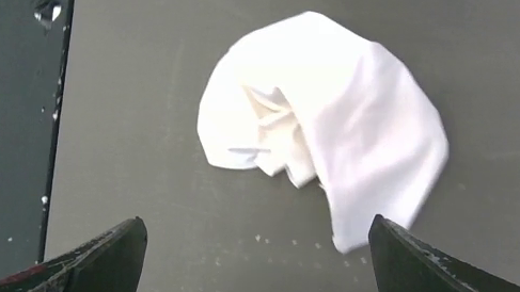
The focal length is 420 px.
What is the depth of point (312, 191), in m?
0.252
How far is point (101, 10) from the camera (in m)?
0.264
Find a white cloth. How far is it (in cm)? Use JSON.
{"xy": [309, 100], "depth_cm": 19.5}
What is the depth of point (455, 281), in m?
0.091
